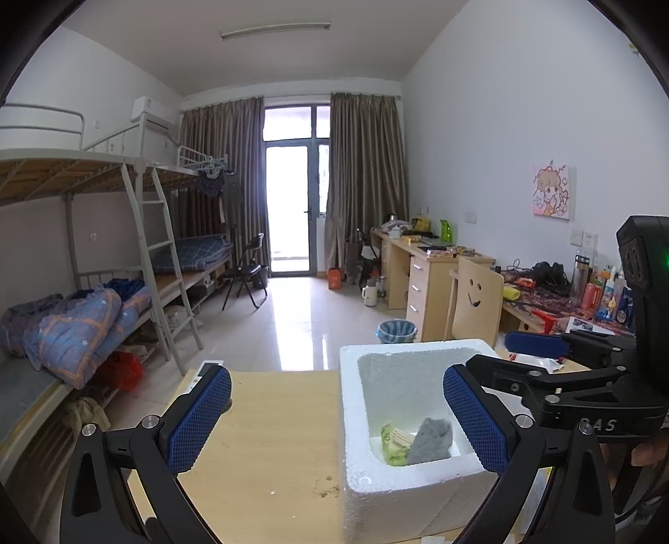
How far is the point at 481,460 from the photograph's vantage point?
0.217ft

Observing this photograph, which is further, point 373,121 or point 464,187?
point 373,121

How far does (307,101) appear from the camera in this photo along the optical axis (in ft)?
9.755

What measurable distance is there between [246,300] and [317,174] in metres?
2.000

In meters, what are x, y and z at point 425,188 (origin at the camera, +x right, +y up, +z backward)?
(1.061, 1.233, -2.780)

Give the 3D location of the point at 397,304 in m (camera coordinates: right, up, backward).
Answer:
(0.625, -0.138, -2.585)

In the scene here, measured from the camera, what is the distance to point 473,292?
3.288 feet

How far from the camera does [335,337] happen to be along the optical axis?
2106 millimetres

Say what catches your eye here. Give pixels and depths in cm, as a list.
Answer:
- grey cloth (431, 435): 23.1 cm
- white foam box (376, 423): 28.3 cm
- green packet (393, 444): 26.1 cm

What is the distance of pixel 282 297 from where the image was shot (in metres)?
2.992

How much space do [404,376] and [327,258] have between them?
3406 mm

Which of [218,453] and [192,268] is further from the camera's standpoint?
[192,268]

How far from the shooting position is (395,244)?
2.294m

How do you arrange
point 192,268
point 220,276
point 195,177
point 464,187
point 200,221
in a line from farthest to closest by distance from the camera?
point 200,221 > point 220,276 > point 192,268 > point 195,177 > point 464,187

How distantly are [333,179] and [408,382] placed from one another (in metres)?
3.416

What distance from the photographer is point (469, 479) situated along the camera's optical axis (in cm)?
11.7

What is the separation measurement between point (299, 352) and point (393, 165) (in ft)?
9.253

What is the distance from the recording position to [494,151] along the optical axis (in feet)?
4.664
